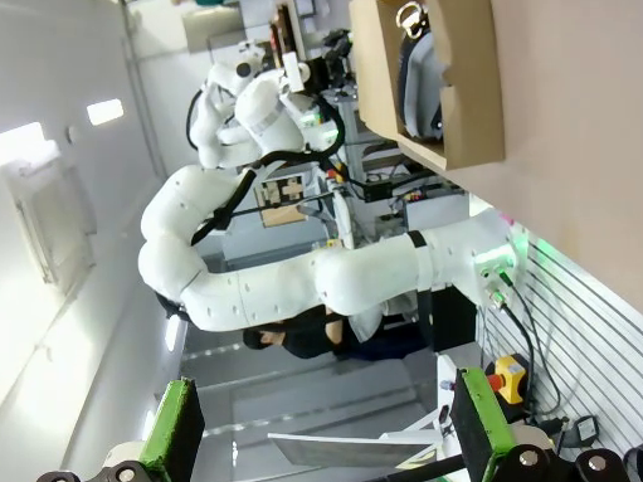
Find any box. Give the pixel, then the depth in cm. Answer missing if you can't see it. x=462, y=97, 51 centimetres
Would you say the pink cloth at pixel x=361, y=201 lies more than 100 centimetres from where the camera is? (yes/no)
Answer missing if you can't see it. missing
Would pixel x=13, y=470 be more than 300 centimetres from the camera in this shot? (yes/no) no
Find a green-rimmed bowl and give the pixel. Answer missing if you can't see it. missing
